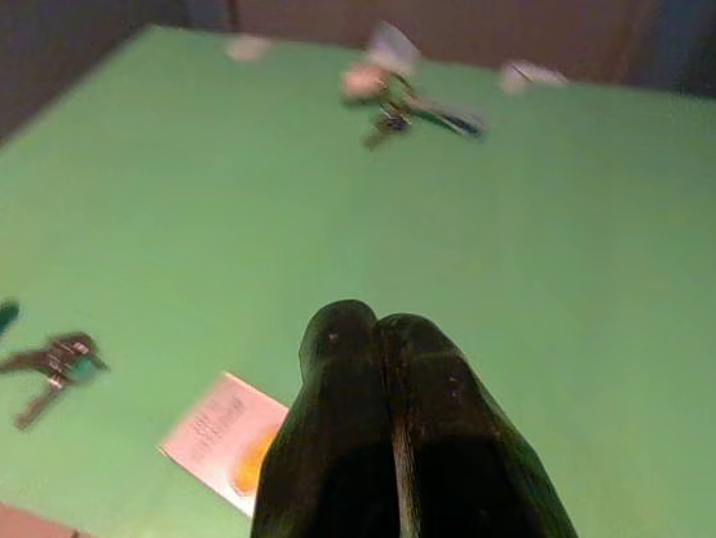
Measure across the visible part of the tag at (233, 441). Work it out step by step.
Real size ≈ 5.2 cm
Opposite edges: (204, 482), (268, 395)
Size in the image = √((268 - 204)² + (482 - 395)²) = 108 px
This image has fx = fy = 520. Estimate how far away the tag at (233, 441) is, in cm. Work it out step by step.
Depth = focal length · real size / size in the image = 520 · 5.2 / 108 = 25.0 cm
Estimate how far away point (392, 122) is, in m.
0.420
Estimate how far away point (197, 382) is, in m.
0.281
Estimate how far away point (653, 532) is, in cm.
23.0
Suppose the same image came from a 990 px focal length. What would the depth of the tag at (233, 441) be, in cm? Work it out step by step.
Depth = focal length · real size / size in the image = 990 · 5.2 / 108 = 47.7 cm
